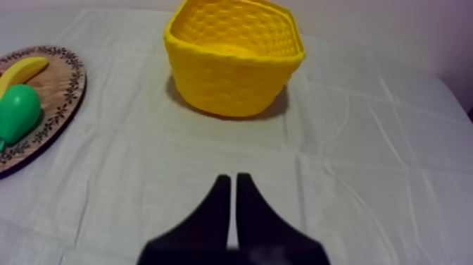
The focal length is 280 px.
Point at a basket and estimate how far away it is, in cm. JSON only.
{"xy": [236, 59], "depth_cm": 29.4}
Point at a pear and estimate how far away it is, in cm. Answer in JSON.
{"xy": [17, 113], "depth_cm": 25.6}
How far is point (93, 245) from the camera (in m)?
0.224
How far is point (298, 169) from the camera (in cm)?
34.0
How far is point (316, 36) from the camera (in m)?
0.623
